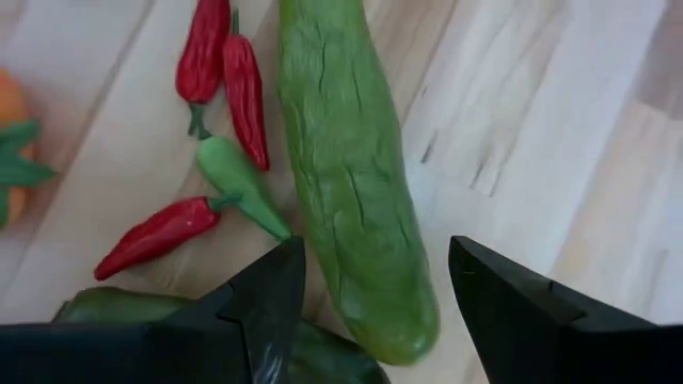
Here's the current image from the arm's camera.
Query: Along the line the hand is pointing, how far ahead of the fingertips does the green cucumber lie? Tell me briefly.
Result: 2.0 centimeters in the pointing direction.
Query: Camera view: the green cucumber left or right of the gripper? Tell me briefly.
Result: Going by the photo, left.
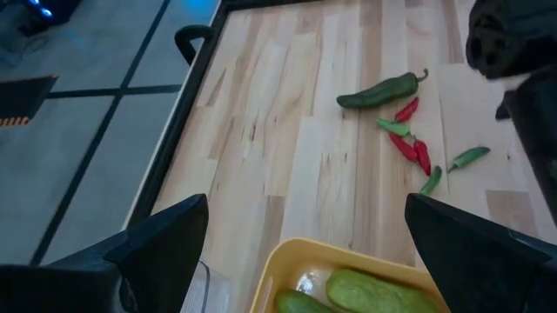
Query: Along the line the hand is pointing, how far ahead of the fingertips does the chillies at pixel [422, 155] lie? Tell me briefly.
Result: 27.9 centimeters in the pointing direction.
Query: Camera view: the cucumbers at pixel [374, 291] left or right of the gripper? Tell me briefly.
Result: Going by the photo, right.
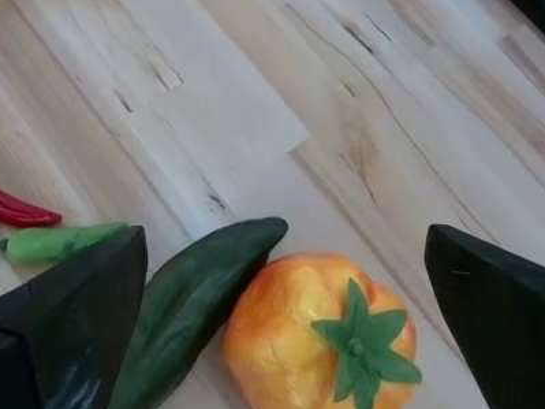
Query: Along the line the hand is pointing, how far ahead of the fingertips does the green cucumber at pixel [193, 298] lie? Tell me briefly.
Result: 6.9 centimeters in the pointing direction.
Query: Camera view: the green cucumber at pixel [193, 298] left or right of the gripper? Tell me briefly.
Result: Going by the photo, left.
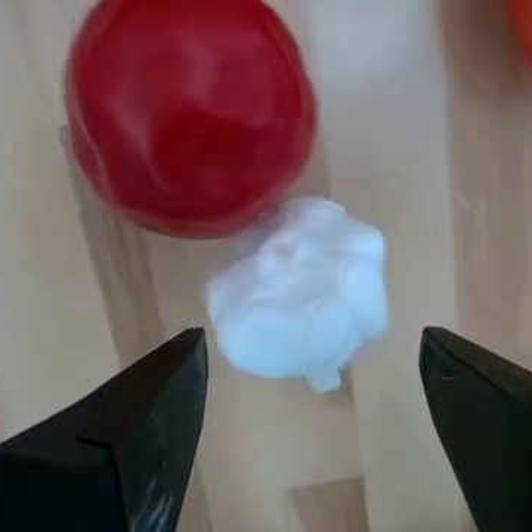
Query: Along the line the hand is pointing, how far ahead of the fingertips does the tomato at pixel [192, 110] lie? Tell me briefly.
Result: 1.7 centimeters in the pointing direction.
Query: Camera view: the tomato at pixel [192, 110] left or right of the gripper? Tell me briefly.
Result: Going by the photo, left.
